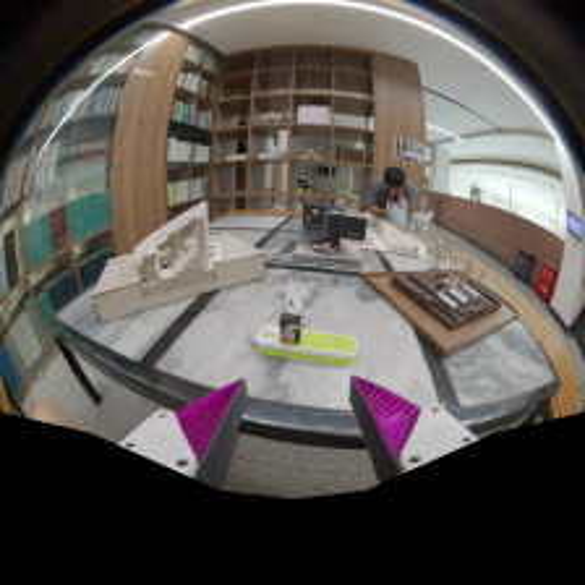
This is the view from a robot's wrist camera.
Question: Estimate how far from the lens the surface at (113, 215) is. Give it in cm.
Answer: 135 centimeters or so.

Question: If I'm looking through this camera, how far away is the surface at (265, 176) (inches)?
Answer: Approximately 138 inches.

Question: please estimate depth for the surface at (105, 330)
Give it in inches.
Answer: Somewhere near 17 inches.

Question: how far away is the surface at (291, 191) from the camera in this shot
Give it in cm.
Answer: About 329 centimeters.

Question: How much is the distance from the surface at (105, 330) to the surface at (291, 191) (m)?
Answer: Somewhere around 3.32 meters.

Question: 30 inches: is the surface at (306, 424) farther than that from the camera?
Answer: No.

